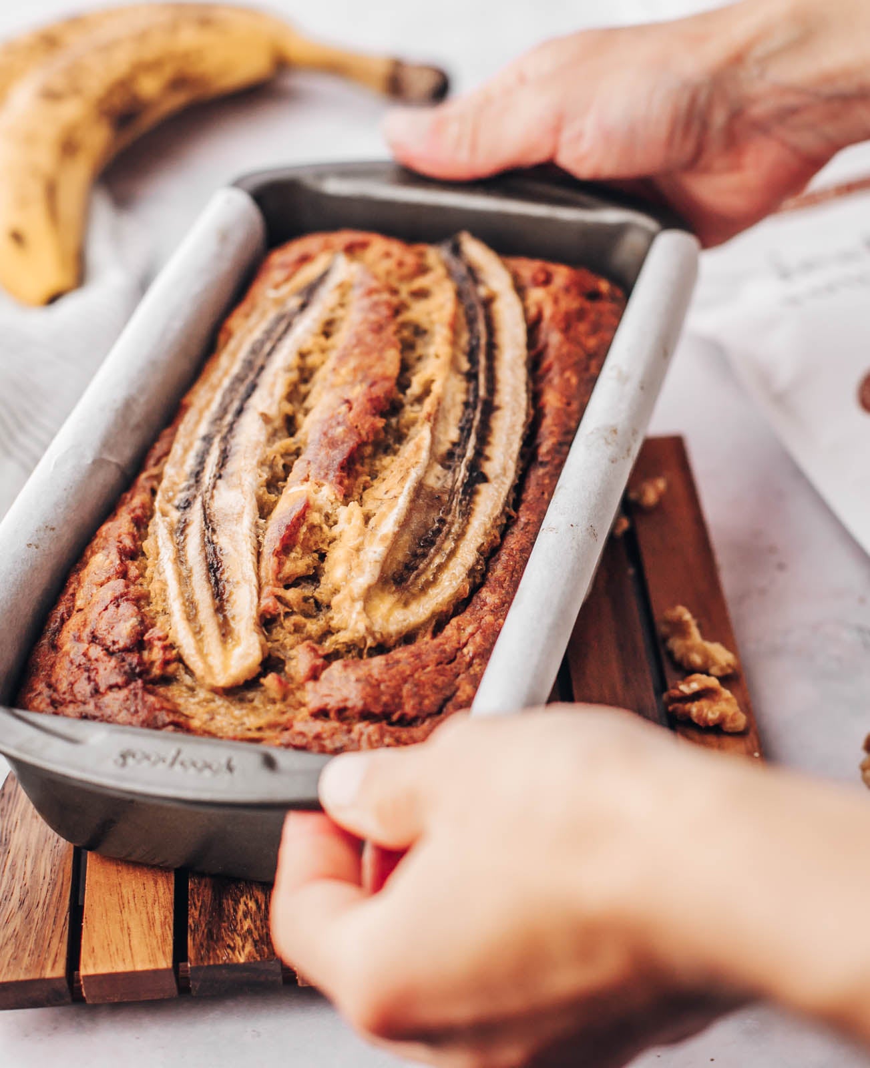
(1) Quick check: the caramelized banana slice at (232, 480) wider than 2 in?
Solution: No
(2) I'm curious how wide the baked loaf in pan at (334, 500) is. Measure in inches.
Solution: 4.7 in
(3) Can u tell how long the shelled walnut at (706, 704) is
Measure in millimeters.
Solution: 26 mm
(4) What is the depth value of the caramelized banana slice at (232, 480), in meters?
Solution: 0.464 m
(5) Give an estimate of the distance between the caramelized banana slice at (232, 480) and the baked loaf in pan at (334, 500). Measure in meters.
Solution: 0.033 m
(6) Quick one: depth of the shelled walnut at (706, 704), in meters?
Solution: 0.480 m
